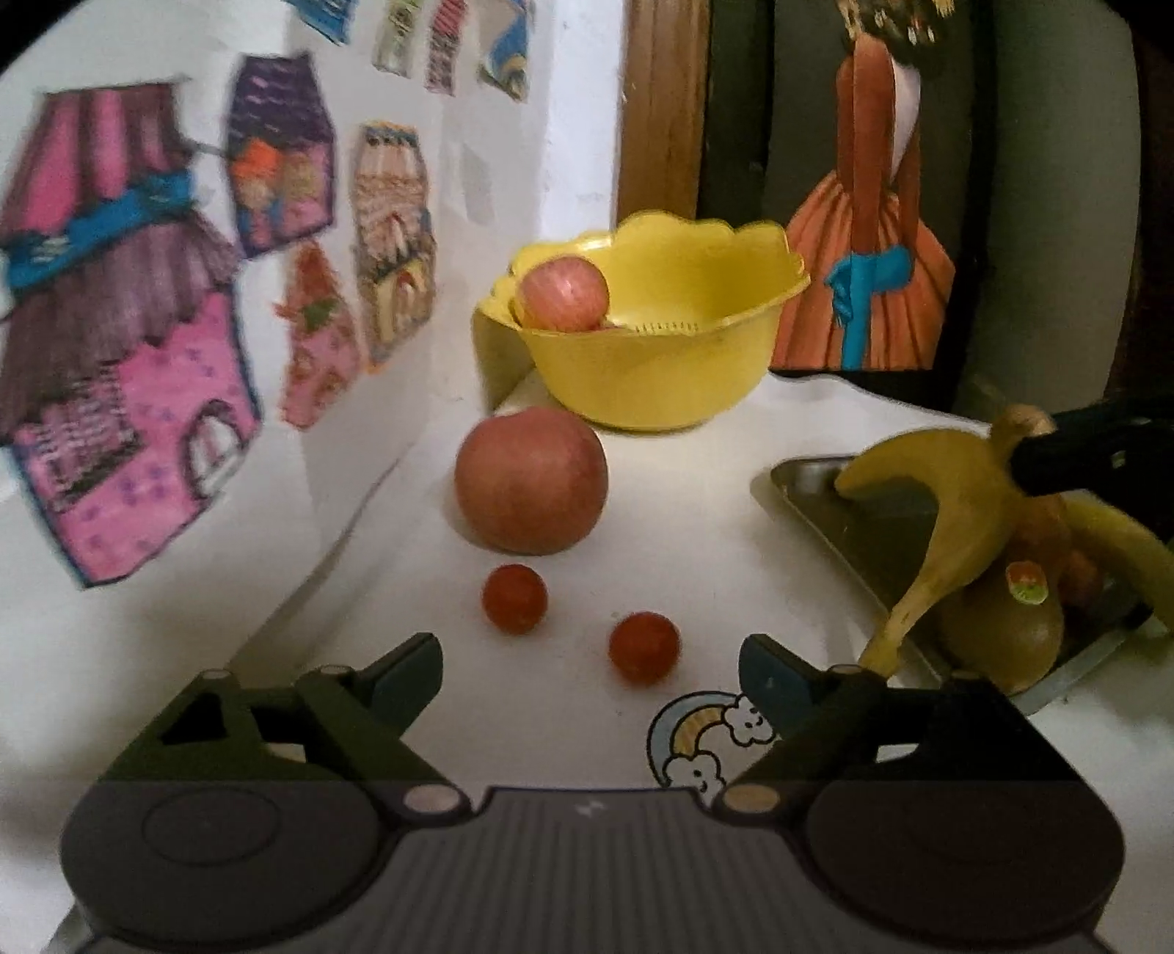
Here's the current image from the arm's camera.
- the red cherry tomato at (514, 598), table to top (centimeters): 2.0
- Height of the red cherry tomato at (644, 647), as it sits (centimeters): 2.2
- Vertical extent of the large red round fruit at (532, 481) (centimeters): 5.3
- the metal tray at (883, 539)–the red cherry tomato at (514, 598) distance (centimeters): 20.0
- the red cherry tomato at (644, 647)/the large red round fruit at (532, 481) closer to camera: red cherry tomato
